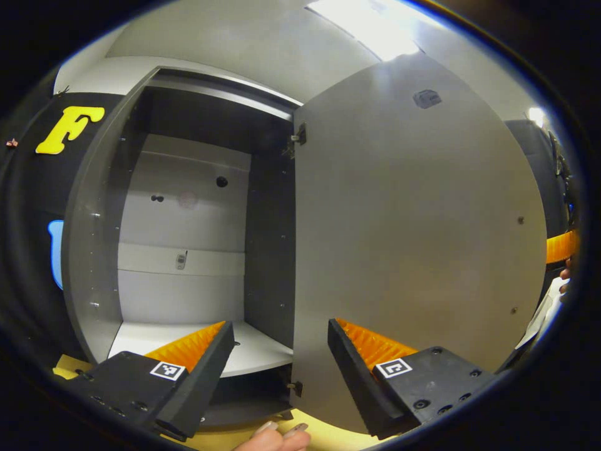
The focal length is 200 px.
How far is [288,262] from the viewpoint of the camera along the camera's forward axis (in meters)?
0.37

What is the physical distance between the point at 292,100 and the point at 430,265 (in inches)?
18.40

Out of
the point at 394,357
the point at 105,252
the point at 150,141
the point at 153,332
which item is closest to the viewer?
the point at 394,357

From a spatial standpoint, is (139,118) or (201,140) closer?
(139,118)

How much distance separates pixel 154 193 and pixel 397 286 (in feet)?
1.87

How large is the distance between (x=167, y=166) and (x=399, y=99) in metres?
0.56

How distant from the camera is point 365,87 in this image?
0.24 metres

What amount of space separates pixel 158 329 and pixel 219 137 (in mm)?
610

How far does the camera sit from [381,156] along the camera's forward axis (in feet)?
0.75

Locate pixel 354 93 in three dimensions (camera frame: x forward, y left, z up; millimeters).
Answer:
(263, -101, 254)

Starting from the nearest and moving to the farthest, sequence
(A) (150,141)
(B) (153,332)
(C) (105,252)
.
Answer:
1. (C) (105,252)
2. (B) (153,332)
3. (A) (150,141)

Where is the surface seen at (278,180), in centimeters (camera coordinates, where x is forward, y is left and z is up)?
(43.1, 4.6, 11.4)

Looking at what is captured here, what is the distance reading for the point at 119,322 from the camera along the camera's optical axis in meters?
0.27

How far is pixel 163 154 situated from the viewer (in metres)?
0.43

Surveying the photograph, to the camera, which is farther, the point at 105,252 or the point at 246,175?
the point at 246,175

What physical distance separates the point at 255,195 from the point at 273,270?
0.800 feet

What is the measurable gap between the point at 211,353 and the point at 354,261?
206mm

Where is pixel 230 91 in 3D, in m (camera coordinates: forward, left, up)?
(0.314, 0.137, 0.323)

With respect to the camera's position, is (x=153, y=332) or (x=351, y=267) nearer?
(x=351, y=267)

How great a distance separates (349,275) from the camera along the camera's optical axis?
9.99 inches

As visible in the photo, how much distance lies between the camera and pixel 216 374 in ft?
0.27

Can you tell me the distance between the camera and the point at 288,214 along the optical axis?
0.39 m

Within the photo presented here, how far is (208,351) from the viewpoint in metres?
0.09
